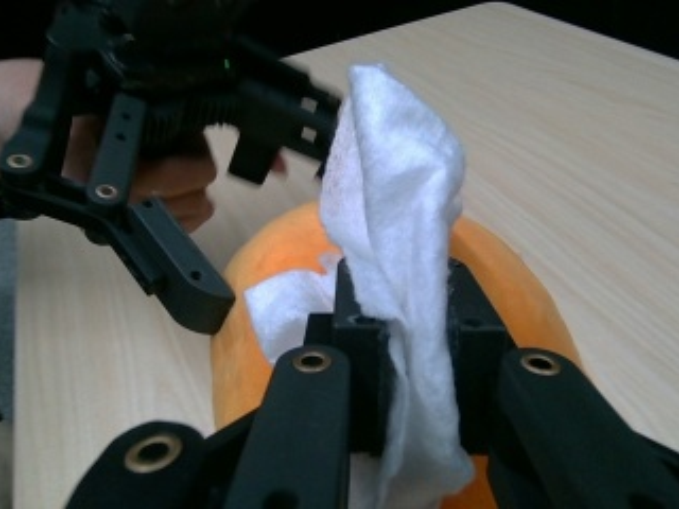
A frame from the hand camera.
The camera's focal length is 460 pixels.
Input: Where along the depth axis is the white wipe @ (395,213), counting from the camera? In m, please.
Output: Approximately 0.083 meters.
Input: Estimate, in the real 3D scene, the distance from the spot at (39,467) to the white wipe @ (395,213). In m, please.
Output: Approximately 0.221 meters.
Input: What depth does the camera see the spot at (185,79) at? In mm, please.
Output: Approximately 176 millimeters.
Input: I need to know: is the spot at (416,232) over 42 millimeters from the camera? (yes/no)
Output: Yes.
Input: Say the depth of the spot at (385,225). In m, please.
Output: Approximately 0.083 meters.
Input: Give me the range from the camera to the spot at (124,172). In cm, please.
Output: Approximately 14.6 centimeters.
